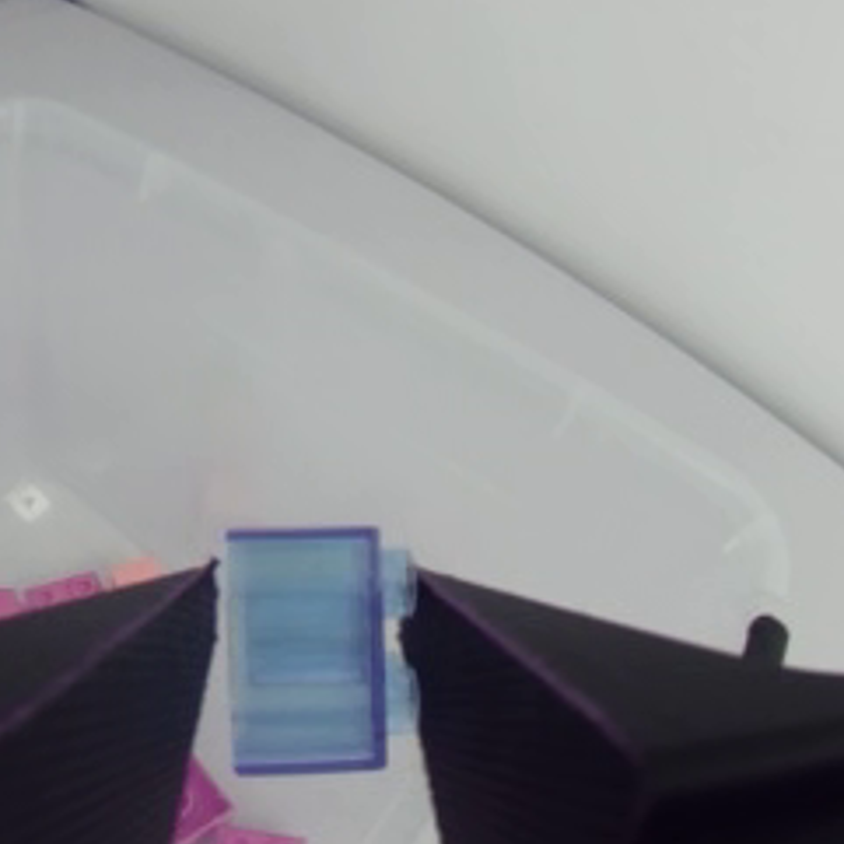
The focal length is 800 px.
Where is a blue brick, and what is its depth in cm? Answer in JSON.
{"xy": [306, 649], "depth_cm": 10.0}
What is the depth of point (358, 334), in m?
0.225
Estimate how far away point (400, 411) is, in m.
0.228
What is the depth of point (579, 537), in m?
0.215
